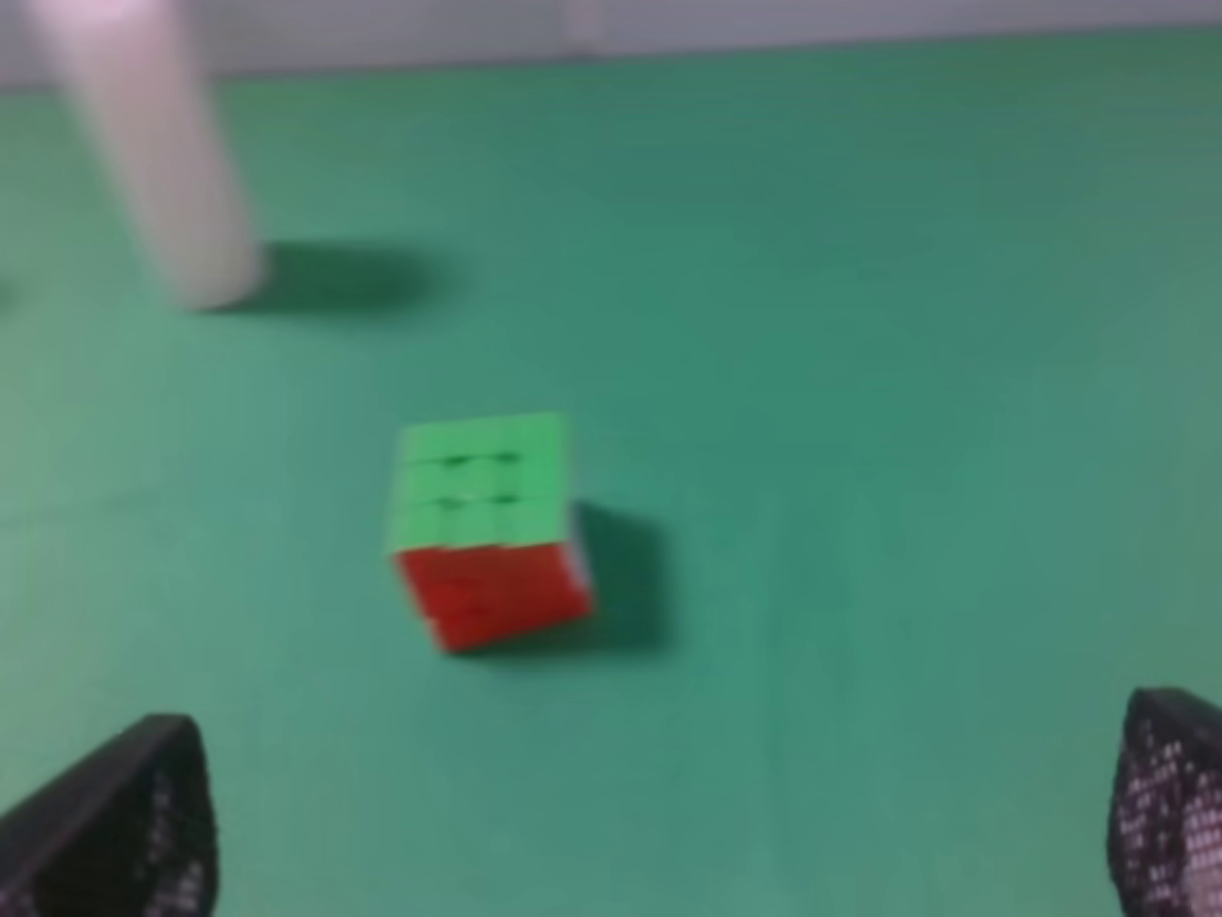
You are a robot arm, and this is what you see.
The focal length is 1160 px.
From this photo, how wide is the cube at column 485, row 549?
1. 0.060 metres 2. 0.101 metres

1.

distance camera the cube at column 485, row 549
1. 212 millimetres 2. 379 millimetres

2.

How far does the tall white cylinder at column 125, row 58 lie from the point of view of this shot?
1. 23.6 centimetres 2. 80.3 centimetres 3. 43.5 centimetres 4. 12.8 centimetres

3.

